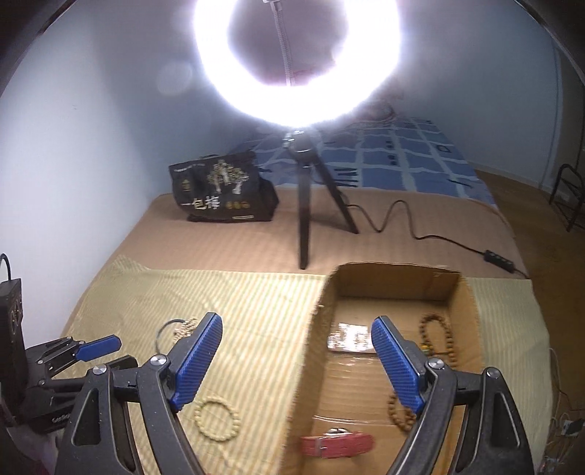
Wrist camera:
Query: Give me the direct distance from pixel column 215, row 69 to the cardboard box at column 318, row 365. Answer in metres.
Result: 0.360
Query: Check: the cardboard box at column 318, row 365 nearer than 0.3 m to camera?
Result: yes
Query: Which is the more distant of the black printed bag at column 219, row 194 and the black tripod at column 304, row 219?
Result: black printed bag
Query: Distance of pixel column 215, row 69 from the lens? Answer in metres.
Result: 0.199
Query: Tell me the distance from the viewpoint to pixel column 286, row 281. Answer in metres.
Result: 0.321
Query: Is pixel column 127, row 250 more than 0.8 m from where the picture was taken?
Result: no
